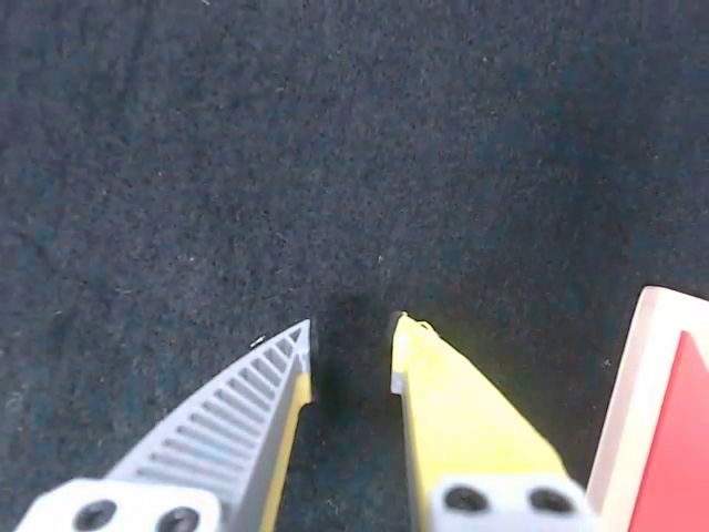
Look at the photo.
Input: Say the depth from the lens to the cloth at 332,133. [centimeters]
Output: 14.2 centimeters
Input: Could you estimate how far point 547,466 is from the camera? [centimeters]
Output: 8.3 centimeters
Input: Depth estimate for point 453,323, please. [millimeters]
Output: 146 millimeters
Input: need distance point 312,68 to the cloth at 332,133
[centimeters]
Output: 1.9 centimeters
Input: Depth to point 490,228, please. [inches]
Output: 5.8 inches
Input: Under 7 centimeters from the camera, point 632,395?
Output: No
